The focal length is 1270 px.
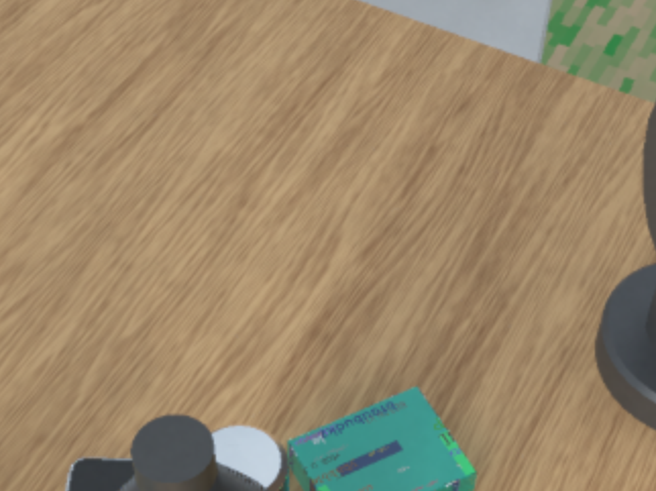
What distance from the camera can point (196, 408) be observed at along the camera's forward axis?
0.85 meters

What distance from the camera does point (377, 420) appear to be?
0.81 metres

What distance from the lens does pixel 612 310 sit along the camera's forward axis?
34.16 inches

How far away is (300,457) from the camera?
0.79m
